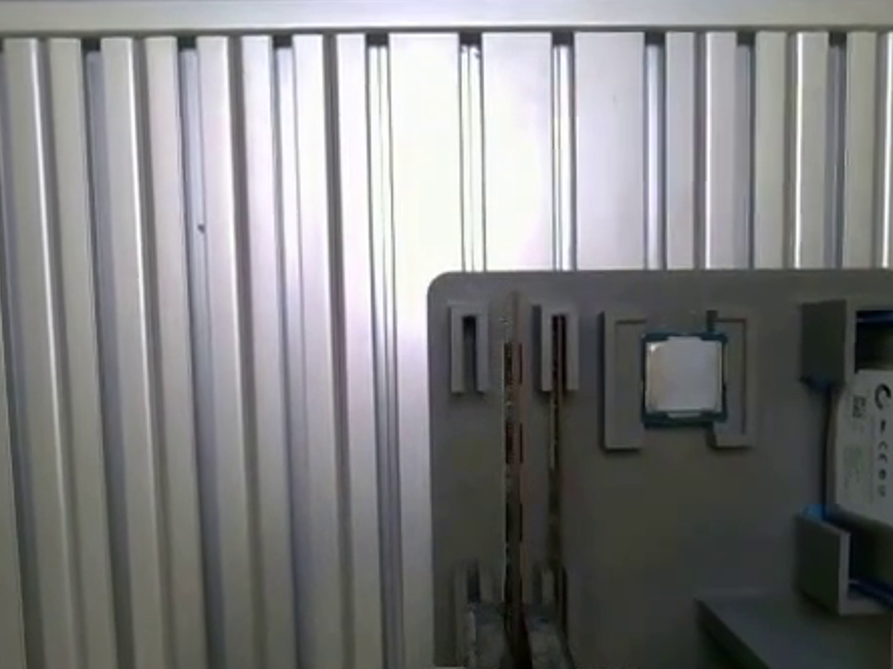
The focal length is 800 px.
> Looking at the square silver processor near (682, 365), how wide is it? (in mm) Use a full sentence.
The breadth of the square silver processor near (682, 365) is about 32 mm.
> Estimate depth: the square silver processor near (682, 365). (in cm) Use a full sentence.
From where the picture was taken, the square silver processor near (682, 365) is about 32.8 cm away.
